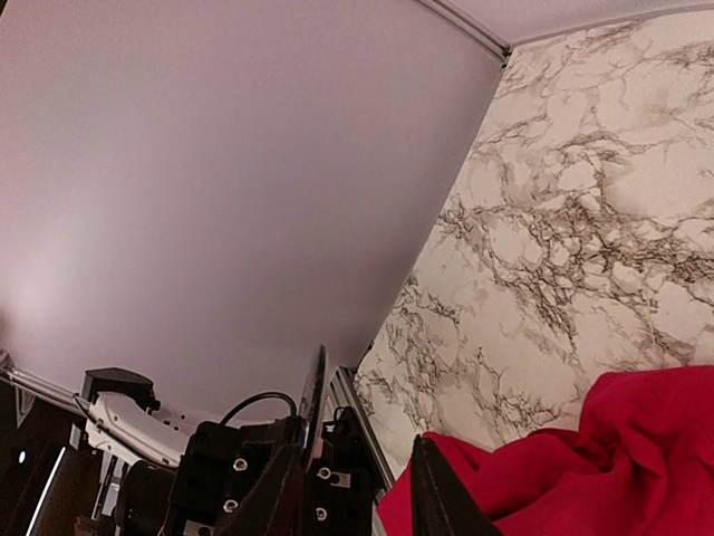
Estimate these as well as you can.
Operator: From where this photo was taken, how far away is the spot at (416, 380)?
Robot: around 53.5 cm
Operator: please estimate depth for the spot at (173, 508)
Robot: around 14.9 cm
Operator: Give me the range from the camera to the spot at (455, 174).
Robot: around 71.8 cm
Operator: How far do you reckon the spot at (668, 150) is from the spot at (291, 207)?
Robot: around 57.0 cm
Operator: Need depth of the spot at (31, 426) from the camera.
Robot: around 71.1 cm
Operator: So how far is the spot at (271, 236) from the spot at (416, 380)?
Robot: around 34.9 cm
